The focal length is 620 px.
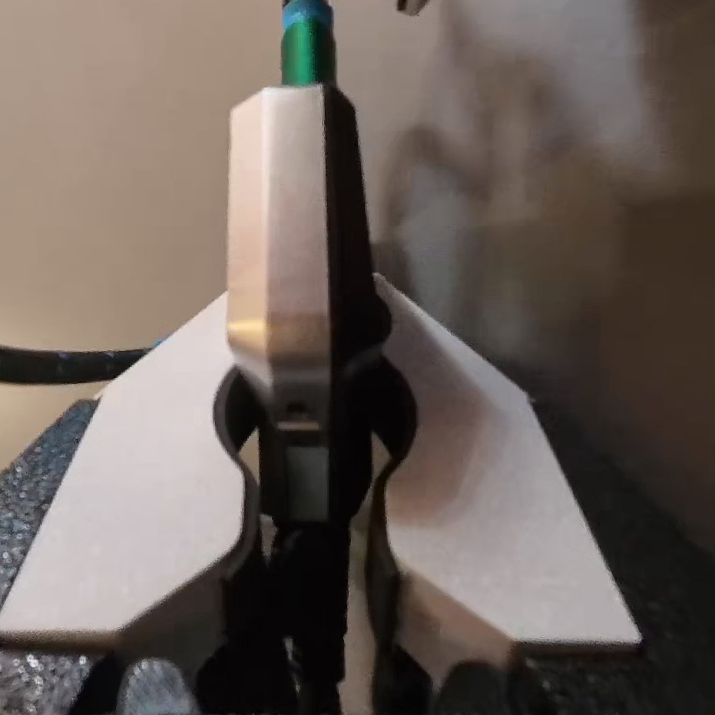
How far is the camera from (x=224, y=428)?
0.09 metres

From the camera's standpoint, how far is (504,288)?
147mm

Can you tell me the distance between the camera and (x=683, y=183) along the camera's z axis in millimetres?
129

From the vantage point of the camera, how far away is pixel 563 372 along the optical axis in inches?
5.43

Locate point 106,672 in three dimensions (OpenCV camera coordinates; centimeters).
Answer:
(-2.6, 3.2, 6.1)

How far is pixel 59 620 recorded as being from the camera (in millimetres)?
62

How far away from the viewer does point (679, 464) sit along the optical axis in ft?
0.41

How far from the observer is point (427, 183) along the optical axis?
0.529 ft

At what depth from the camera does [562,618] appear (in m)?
0.07

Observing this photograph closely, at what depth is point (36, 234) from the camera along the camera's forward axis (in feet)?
0.89
